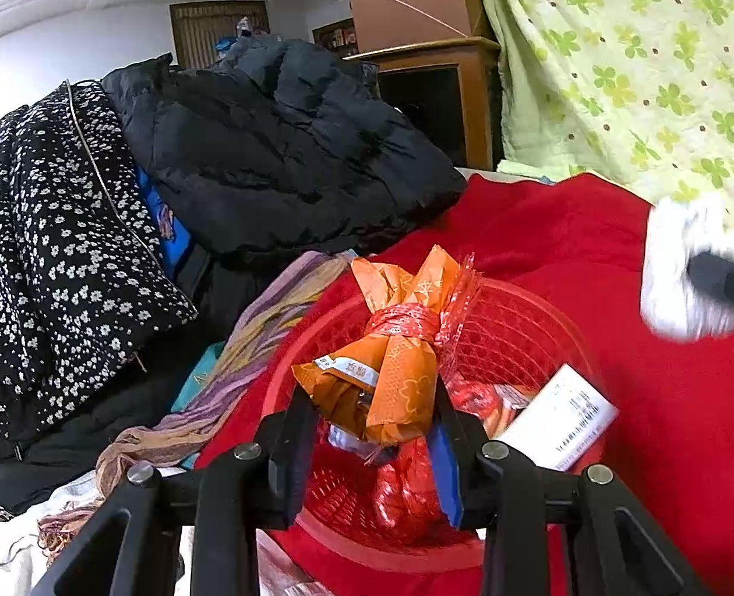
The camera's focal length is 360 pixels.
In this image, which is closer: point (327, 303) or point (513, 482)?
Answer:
point (513, 482)
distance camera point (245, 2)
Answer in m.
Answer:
approximately 3.450 m
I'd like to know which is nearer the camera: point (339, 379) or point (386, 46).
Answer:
point (339, 379)
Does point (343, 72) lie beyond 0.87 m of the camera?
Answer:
nope
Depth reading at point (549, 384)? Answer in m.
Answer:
approximately 0.197 m
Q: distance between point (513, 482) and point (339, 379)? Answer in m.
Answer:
approximately 0.059 m
